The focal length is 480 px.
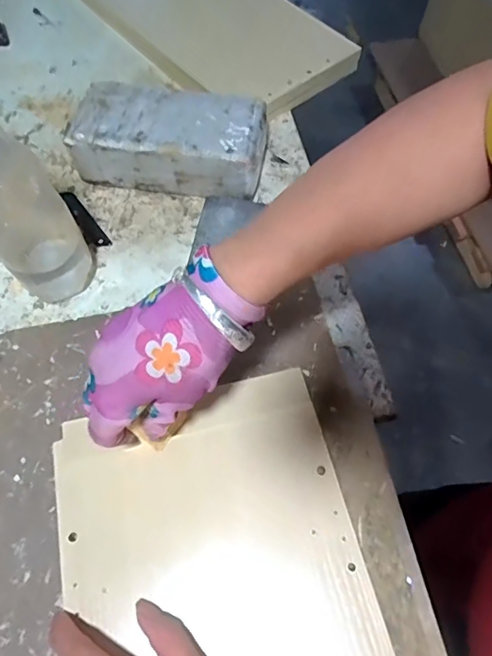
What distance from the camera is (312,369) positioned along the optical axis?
439 mm

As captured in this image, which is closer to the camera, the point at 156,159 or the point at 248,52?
the point at 156,159

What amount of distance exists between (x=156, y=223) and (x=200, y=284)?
29.4 centimetres

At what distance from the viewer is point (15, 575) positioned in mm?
365

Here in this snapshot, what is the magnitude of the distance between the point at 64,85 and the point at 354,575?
0.682 metres

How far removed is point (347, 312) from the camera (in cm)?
48.2

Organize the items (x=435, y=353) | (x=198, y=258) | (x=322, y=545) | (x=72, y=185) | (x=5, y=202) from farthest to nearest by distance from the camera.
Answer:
(x=435, y=353) > (x=72, y=185) > (x=5, y=202) > (x=322, y=545) > (x=198, y=258)

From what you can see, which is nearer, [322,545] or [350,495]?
[322,545]

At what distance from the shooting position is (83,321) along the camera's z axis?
46.8cm

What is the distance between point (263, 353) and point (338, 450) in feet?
0.353

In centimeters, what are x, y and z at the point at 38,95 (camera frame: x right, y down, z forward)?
(-27.9, -31.4, 65.4)

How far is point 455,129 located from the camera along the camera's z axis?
29.2 cm

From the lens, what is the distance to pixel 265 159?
0.585 m

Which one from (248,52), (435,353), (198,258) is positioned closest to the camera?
(198,258)

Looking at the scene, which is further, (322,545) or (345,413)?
(345,413)

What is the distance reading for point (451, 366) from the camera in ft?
4.633

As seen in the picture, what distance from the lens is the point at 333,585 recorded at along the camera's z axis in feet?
1.047

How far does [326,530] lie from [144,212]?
388 millimetres

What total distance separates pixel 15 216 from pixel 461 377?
1.316 metres

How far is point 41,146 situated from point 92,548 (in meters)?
0.497

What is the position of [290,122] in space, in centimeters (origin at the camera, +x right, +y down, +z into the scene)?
(5.5, -25.7, 60.6)

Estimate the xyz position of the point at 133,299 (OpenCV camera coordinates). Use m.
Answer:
(-0.116, -0.030, 0.497)

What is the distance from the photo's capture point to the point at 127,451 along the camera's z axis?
0.357 m
